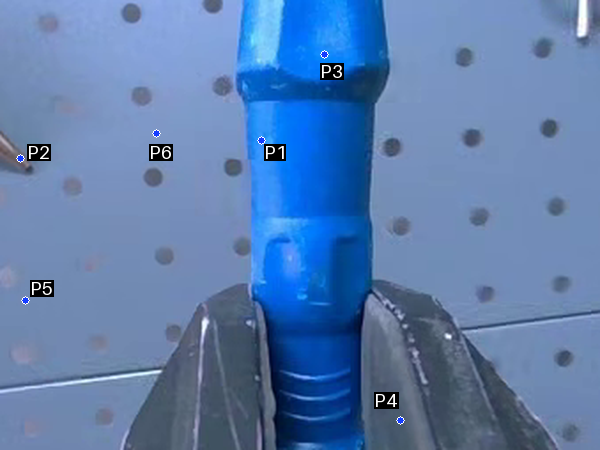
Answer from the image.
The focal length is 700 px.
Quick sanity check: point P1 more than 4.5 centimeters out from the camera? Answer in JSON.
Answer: {"answer": true}
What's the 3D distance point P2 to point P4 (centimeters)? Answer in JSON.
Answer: {"answer_cm": 16.0}
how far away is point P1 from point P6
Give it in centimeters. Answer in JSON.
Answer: {"answer_cm": 12.0}
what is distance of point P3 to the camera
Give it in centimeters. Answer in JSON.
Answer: {"answer_cm": 8.8}
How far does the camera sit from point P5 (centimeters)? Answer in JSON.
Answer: {"answer_cm": 20.7}
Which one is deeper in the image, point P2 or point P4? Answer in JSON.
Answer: {"answer": "point P2"}
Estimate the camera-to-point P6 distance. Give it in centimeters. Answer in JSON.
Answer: {"answer_cm": 20.5}
